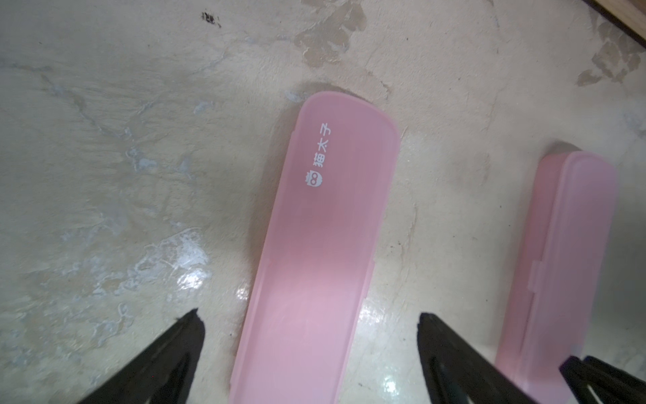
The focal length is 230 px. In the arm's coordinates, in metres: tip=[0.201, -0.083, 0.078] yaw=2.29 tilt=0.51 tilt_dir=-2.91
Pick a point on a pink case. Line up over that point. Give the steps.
Pink case: at (315, 268)
Where the gripper would land: (295, 280)
Error right in the picture: about 0.014 m
Error up in the picture: about 0.007 m
Picture right, in the arm's axes = (cos(yaw), sin(yaw)) = (cos(2.29), sin(2.29)) = (-0.659, 0.752)
Picture up, in the arm's axes = (-sin(yaw), cos(yaw)) = (-0.752, -0.659)
Move = error right * picture right + error up * picture up = 0.014 * (-0.659, 0.752) + 0.007 * (-0.752, -0.659) = (-0.014, 0.006) m
New position = tip + move = (0.201, -0.083) + (-0.014, 0.006) = (0.187, -0.077) m
Length of the move = sqrt((-0.014)^2 + 0.006^2) = 0.015 m
Lined up before the move (within 0.02 m)? 0.015 < 0.02, so yes
